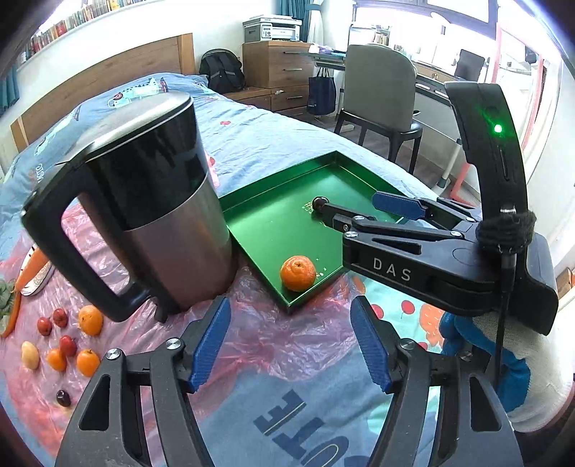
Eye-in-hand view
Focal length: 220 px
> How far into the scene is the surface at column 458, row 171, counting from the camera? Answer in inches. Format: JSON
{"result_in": 47.5}
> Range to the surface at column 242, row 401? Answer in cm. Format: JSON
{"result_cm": 18.9}
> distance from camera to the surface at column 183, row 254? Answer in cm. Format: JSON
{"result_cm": 20.1}
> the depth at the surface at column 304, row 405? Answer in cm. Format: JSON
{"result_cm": 18.9}
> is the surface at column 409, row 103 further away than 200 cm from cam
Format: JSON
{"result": false}
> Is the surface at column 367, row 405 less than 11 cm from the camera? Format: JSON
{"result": false}
